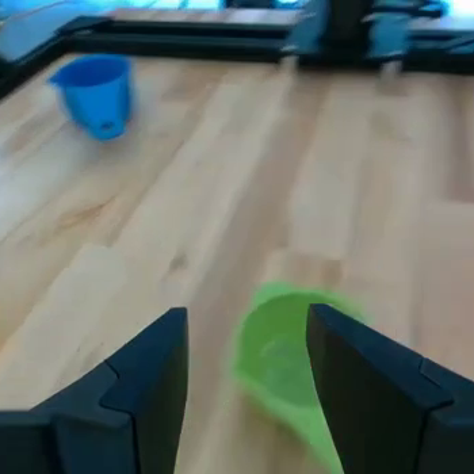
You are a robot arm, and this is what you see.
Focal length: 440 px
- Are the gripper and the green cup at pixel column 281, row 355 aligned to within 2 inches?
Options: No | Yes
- No
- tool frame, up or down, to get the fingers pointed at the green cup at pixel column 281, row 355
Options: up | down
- down
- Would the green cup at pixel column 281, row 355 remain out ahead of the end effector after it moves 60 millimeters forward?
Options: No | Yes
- Yes
